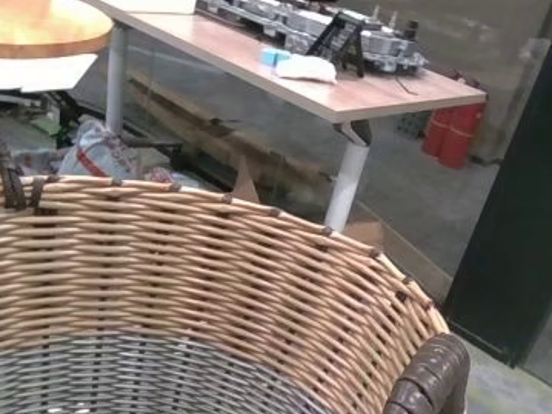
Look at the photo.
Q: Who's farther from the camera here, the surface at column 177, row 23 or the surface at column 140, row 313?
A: surface at column 177, row 23
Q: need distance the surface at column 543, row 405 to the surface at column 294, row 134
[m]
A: 1.32
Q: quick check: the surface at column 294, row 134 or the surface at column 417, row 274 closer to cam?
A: surface at column 417, row 274
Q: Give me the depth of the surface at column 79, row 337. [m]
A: 0.43
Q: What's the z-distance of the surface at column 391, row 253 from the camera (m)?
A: 2.09
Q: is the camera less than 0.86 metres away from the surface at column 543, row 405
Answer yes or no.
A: No.
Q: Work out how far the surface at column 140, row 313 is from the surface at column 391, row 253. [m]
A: 1.72
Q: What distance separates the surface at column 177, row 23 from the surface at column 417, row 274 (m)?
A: 1.09
